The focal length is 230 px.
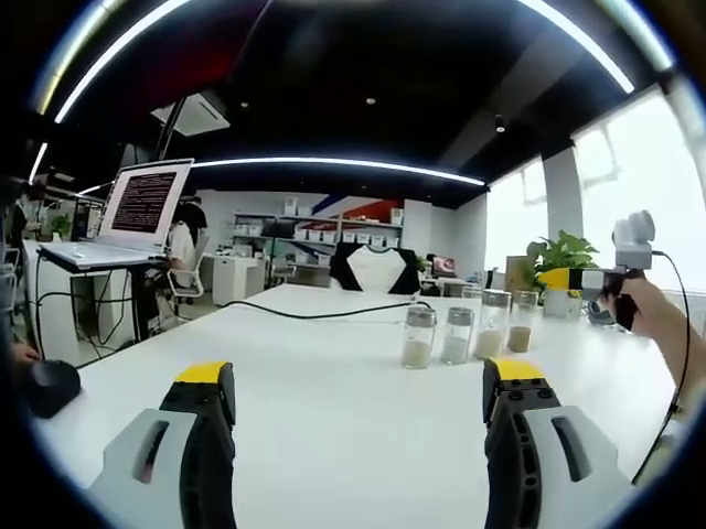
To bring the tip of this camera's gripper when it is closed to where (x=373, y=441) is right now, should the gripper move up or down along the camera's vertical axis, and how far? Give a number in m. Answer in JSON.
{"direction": "down", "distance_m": 0.107}

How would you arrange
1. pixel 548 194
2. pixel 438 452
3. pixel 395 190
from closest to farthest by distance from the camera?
1. pixel 438 452
2. pixel 548 194
3. pixel 395 190

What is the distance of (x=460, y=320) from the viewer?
0.333 meters

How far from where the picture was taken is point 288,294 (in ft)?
2.725

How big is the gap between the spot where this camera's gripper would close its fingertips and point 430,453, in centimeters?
12.8

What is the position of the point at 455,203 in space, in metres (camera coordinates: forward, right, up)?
(5.118, 2.261, 1.412)

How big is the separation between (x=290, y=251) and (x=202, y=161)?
9.184ft

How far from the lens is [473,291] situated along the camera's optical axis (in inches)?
89.79

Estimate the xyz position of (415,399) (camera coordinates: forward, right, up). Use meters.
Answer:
(0.233, 0.064, -0.161)

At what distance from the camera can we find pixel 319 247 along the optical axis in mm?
5037

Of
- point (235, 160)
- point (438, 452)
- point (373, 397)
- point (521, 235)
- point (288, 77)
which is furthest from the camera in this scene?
point (235, 160)

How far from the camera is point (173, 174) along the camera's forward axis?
0.400m

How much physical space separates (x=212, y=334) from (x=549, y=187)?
3.453 meters

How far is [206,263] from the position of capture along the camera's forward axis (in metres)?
2.924

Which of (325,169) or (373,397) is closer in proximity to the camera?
(373,397)

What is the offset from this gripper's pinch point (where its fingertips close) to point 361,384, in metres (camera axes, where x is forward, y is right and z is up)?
(0.143, 0.004, -0.104)

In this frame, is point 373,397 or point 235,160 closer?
point 373,397

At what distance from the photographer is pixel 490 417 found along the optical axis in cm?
7.1

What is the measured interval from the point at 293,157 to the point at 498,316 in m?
4.159

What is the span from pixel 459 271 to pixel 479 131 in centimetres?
303.6

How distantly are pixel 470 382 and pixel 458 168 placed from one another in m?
4.132

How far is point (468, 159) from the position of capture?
3231 millimetres

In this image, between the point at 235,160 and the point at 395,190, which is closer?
the point at 235,160

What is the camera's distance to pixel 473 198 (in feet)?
14.296

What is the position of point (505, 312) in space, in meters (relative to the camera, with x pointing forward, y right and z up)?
(0.339, 0.251, -0.087)

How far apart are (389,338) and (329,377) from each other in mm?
207

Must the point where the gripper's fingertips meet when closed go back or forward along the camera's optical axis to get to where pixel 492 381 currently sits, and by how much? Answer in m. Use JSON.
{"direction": "back", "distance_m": 0.038}
